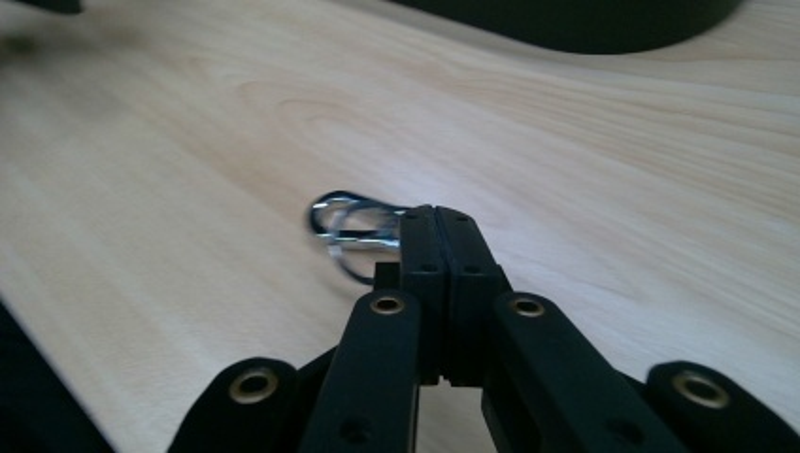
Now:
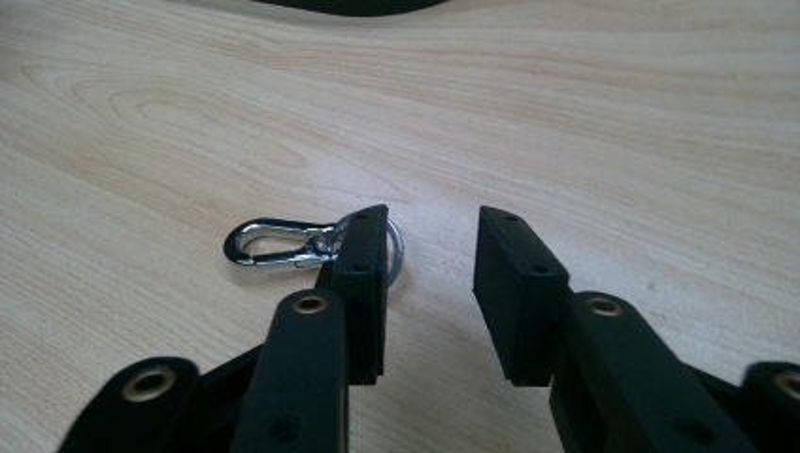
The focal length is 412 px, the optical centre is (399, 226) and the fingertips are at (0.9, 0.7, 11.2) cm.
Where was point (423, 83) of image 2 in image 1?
[645, 147]
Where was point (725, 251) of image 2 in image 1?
out of view
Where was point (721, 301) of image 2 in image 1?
out of view
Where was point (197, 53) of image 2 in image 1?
[372, 68]
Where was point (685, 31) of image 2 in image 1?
out of view
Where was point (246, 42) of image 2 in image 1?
[427, 63]
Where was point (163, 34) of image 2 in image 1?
[335, 42]
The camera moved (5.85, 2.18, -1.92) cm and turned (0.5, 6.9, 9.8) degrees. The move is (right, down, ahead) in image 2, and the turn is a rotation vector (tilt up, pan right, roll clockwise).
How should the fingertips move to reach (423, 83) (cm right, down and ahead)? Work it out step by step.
In image 1: (645, 147)
Lens distortion: small
Without the rotation = (645, 147) rotated by (-0.5, -6.9, -9.8) degrees = (566, 121)
Parallax in x = 566 − 423 = 143 px
Pixels from centre = 566 − 399 = 167 px
Depth = (focal length × move right − pixels from centre × move ahead) / parallax = (412 × 5.85 − 167 × (-1.92)) / 143 = (2410.2 − (-320.64)) / 143 = 2730.84 / 143 = 19.1 cm
Right of the camera = (x − centre x) × depth / focal length = (423 − 399) × 19.1 / 412 = 1.1 cm
Down from the camera = (y − centre y) × depth / focal length = (83 − 226) × 19.1 / 412 = -6.6 cm
Offset = (right, down, depth) − fingertips = (1.1, -6.6, 19.1) − (0.9, 0.7, 11.2) = (0.2, -7.3, 7.9) cm
Between the fingers? no
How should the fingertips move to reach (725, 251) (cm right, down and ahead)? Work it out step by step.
In image 1: out of view, so can't triangulate
Estimated depth ≈ 13.1 cm
Right of the camera = (x − centre x) × depth / focal length = (725 − 399) × 13.1 / 412 = 10.4 cm
Down from the camera = (y − centre y) × depth / focal length = (251 − 226) × 13.1 / 412 = 0.8 cm
Offset = (right, down, depth) − fingertips = (10.4, 0.8, 13.1) − (0.9, 0.7, 11.2) = (9.5, 0.1, 1.9) cm
Between the fingers? no
